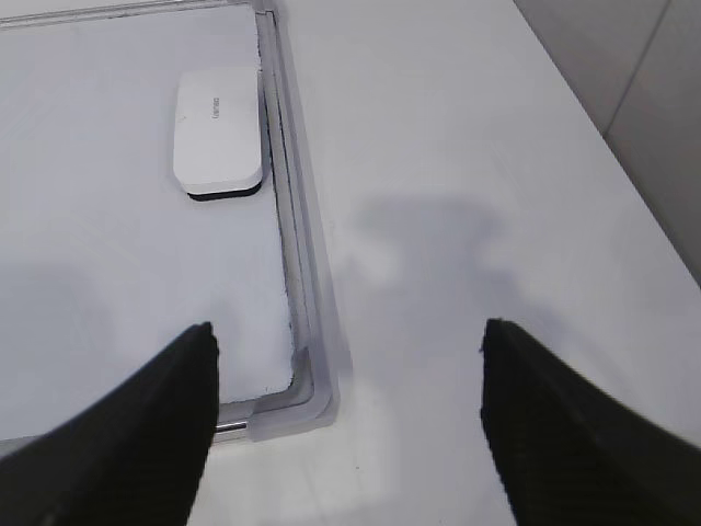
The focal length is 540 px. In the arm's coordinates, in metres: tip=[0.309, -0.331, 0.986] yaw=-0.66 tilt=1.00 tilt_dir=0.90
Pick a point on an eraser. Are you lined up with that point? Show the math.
Eraser: pixel (217, 132)
Going straight down, the gripper lands at: (334, 492)
Error right in the picture ≈ -0.086 m
Error up in the picture ≈ 0.237 m
Picture right, in the arm's axes = (cos(yaw), sin(yaw)) = (cos(-0.66), sin(-0.66)) = (0.790, -0.613)
Picture up, in the arm's axes = (-sin(yaw), cos(yaw)) = (0.613, 0.790)
Move = error right × picture right + error up × picture up = -0.086 × (0.790, -0.613) + 0.237 × (0.613, 0.790) = (0.077, 0.240) m
New position = tip + move = (0.309, -0.331) + (0.077, 0.240) = (0.386, -0.091) m
Distance to move = √(0.077² + 0.240²) = 0.252 m
Lined up (within 0.02 m)? 0.252 ≥ 0.02, so no
